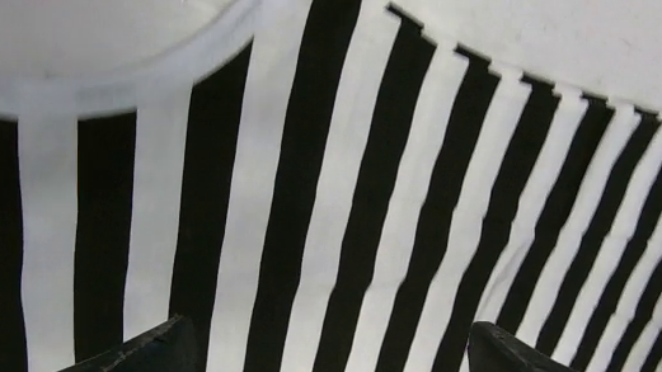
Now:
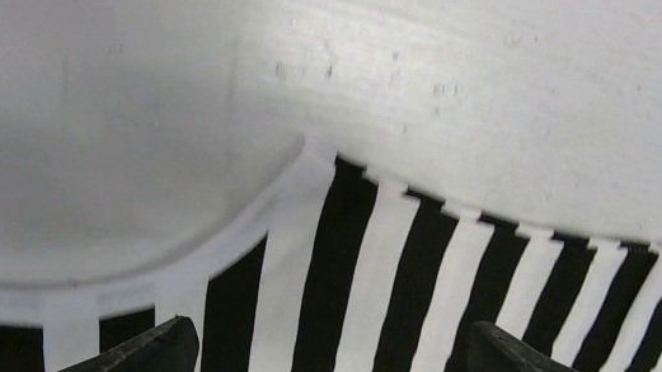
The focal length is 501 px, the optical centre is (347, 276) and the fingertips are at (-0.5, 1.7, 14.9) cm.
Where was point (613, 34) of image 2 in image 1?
out of view
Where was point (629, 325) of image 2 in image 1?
[587, 185]
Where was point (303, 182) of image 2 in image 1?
out of view
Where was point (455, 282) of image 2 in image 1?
[431, 117]
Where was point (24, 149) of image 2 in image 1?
out of view
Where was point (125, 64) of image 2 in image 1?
out of view
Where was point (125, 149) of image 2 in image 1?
out of view
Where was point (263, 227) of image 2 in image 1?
[249, 30]
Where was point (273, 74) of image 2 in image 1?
out of view
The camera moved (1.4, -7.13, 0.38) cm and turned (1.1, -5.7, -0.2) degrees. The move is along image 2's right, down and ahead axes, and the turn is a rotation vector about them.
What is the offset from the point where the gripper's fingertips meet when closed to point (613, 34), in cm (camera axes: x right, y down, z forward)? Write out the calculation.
Match in image 1: out of view, so can't triangulate
Estimated depth ≈ 19.1 cm
Right of the camera ≈ 10.3 cm
Down from the camera ≈ -9.4 cm
Offset = (right, down, depth) - fingertips = (10.3, -9.4, 19.1) - (-0.5, 1.7, 14.9) = (10.8, -11.1, 4.2) cm
If I closed now, would that point be between the fingertips? no
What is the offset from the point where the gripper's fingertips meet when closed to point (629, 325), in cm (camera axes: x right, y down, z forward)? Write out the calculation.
Match in image 1: (587, 185)
Lens distortion: small
Corrected for the turn = (587, 185) rotated by (-1.1, 5.7, 0.2) degrees = (651, 191)
Shift in y = 191 - 325 = -134 px
Pixels from centre = 191 - 276 = -85 px
Depth = (focal length × move down - pixels from centre × move ahead) / shift = (501 × (-7.13) - (-85) × 0.38) / (-134) = (-3572.13 - (-32.3)) / (-134) = -3539.83 / (-134) = 26.4 cm
Right of the camera = (x - centre x) × depth / focal length = (629 - 347) × 26.4 / 501 = 14.9 cm
Down from the camera = (y - centre y) × depth / focal length = (325 - 276) × 26.4 / 501 = 2.6 cm
Offset = (right, down, depth) - fingertips = (14.9, 2.6, 26.4) - (-0.5, 1.7, 14.9) = (15.4, 0.9, 11.5) cm
If I closed now, would that point be between the fingertips? no
